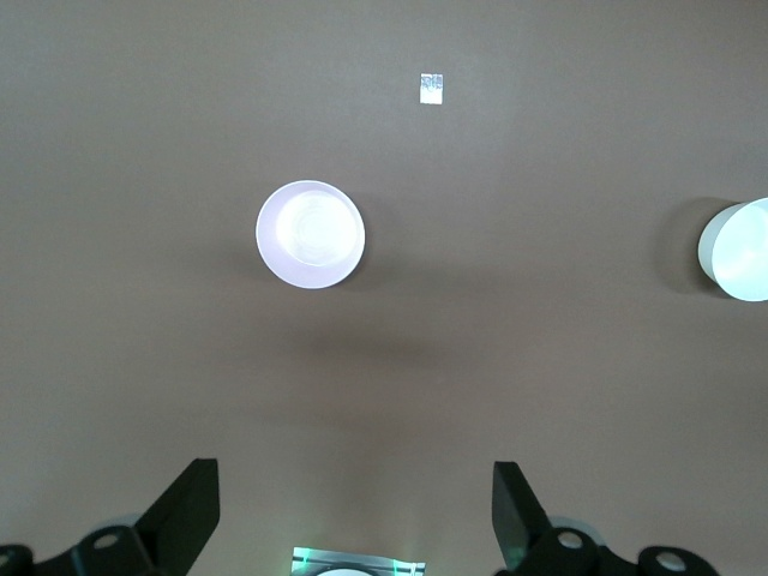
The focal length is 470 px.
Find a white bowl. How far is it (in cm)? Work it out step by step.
Position in the image: (738, 251)
Edge pixels: (732, 205), (732, 298)
Apparent size = 298 - 205 = 93 px
Real size: about 10.5 cm
Depth = focal length * real size / apparent size = 470 * 10.5 / 93 = 53.1 cm
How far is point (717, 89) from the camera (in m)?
0.51
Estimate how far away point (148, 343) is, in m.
0.60
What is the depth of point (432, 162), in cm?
53.4
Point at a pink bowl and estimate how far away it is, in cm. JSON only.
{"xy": [310, 234], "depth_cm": 55.6}
